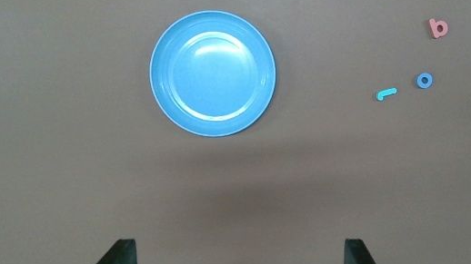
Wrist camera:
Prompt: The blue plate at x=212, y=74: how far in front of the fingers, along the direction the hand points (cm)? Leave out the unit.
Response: 41.7

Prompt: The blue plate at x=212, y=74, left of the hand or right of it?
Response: left

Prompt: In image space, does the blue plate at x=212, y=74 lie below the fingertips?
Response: no

